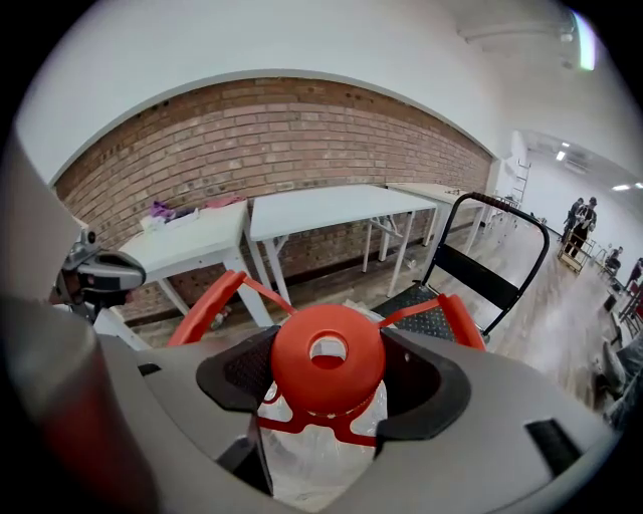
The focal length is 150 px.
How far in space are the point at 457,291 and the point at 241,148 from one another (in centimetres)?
191.3

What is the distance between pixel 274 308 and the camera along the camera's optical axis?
1.079 metres

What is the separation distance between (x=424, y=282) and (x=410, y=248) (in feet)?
2.962

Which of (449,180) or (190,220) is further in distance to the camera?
(449,180)

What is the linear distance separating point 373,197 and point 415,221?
3.674 ft

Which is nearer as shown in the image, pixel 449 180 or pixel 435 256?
pixel 435 256

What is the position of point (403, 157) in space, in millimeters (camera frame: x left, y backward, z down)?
(-647, -1072, -843)

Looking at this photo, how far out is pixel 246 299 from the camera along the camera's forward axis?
1.611 ft

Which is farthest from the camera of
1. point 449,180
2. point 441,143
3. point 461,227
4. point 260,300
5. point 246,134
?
point 461,227

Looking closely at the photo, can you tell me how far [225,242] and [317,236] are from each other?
829 mm

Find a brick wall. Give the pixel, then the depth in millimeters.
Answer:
[251, 151], 698 millimeters

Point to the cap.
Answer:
(329,370)

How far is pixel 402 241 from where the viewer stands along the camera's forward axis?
84.6cm

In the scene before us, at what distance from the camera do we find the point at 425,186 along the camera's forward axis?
1091 mm

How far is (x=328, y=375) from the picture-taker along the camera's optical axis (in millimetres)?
66

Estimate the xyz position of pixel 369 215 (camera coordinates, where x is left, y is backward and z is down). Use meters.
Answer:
(-0.143, -0.493, -0.139)

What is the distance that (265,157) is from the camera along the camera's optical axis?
74.5 cm

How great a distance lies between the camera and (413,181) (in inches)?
48.73

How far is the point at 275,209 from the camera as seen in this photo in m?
0.581
